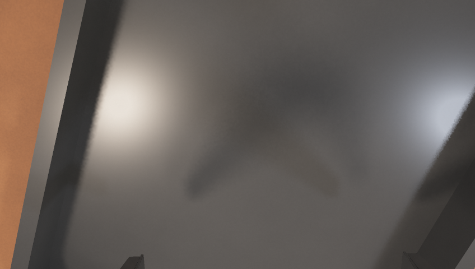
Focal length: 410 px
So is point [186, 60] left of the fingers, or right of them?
left
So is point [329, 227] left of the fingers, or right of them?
right
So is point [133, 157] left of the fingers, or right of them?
left
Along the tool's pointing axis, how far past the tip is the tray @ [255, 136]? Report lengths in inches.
1.3 inches
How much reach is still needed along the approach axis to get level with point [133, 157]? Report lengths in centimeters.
3.4 centimeters
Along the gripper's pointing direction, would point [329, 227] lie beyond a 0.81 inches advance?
yep
